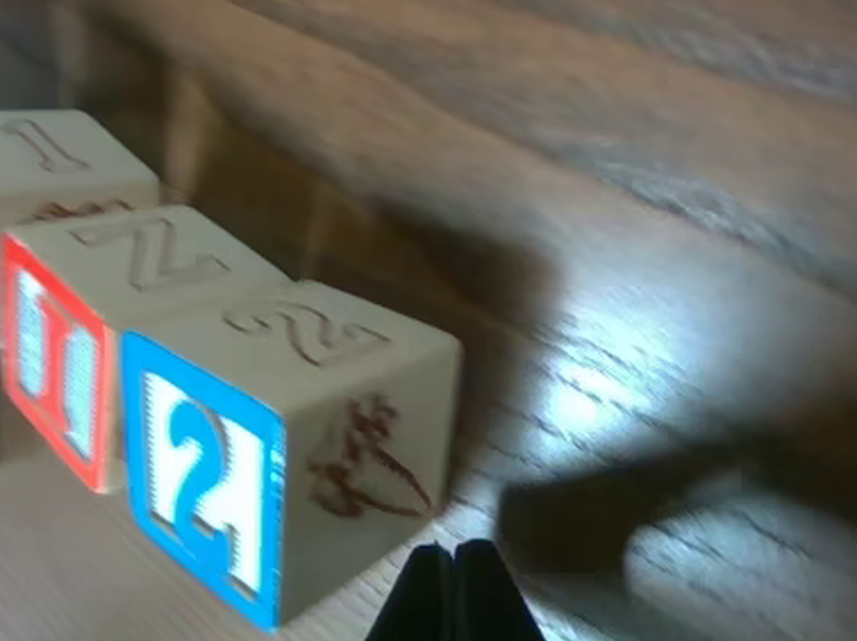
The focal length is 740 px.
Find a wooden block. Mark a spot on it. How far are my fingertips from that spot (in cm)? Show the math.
Where the fingertips would meet: pixel (441, 599), depth ≈ 9.5 cm
Wooden block: pixel (110, 273), depth ≈ 10.0 cm
Forward = object depth - fingertip depth = 10.0 - 9.5 = 0.5 cm
Right of the fingertips ≈ -4.5 cm
Down from the fingertips ≈ -4.2 cm
Total distance = √(forward² + right² + down²) = √(0.5² + (-4.5)² + (-4.2)²) = 6.2 cm
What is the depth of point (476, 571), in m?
0.082
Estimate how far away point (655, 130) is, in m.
0.073
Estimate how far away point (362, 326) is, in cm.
9.4
